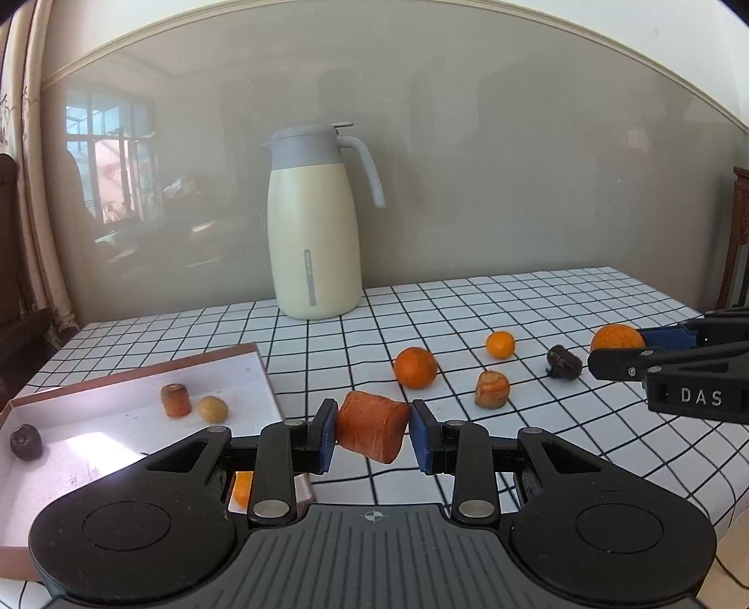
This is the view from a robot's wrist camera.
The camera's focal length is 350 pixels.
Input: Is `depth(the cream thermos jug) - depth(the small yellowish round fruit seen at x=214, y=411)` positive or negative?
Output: Positive
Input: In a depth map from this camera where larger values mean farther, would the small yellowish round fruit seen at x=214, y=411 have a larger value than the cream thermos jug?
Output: No
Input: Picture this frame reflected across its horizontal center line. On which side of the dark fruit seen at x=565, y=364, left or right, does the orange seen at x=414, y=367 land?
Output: Left
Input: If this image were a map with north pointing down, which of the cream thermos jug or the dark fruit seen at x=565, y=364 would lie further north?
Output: The dark fruit
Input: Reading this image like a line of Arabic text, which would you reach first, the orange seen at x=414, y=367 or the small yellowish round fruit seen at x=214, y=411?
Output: The orange
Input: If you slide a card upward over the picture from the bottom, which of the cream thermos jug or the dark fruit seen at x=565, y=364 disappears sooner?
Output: The dark fruit
